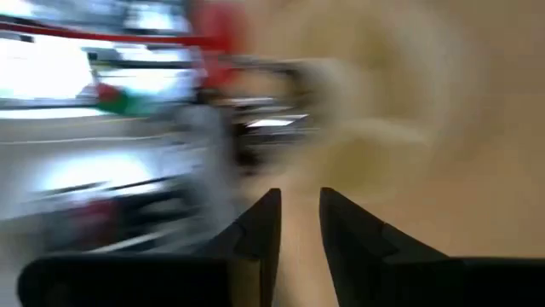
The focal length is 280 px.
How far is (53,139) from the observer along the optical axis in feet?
10.578

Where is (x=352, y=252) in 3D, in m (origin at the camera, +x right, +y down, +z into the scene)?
(0.020, 0.025, 0.071)

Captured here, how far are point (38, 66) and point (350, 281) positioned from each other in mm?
4069

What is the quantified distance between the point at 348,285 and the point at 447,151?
7.22 inches

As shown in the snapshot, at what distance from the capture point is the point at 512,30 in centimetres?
17.7

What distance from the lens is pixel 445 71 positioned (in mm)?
200

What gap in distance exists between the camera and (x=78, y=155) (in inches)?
130.29

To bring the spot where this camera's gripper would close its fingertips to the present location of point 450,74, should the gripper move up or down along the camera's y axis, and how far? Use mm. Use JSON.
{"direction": "up", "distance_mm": 78}

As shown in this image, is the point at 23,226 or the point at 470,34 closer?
the point at 470,34

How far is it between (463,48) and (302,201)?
26.9cm

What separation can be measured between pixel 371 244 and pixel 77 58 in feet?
13.039

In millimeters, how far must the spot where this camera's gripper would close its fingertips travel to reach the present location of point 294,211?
320

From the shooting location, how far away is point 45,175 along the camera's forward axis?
10.424ft

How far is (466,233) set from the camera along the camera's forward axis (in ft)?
0.723

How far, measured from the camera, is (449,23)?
19.9 cm

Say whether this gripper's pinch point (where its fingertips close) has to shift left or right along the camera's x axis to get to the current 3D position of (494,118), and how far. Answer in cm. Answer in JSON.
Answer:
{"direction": "right", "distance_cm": 14.2}

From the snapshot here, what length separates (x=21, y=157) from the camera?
3.118 m

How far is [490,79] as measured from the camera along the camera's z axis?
186 mm

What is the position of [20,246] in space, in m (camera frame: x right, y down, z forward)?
(-2.744, 0.975, 2.936)

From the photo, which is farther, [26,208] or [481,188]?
[26,208]

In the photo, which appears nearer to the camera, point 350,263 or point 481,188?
point 350,263

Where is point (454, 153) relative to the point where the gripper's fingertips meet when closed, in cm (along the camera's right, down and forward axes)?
(12.8, -2.1, 10.1)

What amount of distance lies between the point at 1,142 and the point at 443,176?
14.076 ft

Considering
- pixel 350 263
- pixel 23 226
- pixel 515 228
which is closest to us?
pixel 350 263

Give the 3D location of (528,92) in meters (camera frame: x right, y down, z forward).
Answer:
(0.163, -0.041, 0.175)

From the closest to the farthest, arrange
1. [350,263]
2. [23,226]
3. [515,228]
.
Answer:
[350,263] < [515,228] < [23,226]

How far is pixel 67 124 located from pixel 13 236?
133.7 cm
